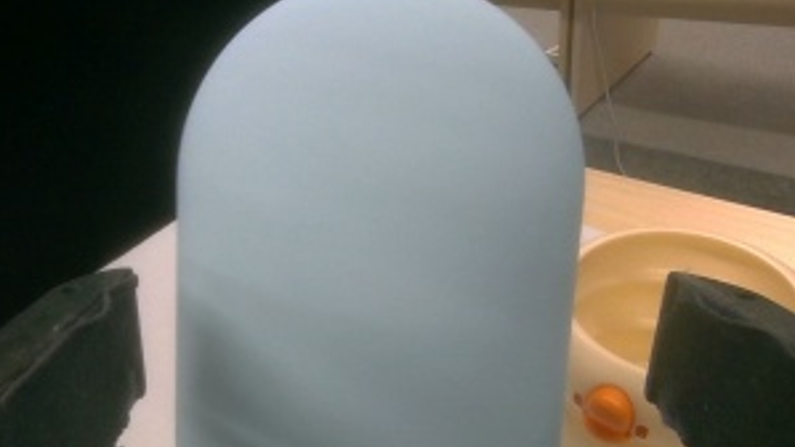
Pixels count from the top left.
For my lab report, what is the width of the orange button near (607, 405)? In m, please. Around 0.017 m across.
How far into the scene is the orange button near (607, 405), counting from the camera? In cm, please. Its depth is about 19.7 cm.
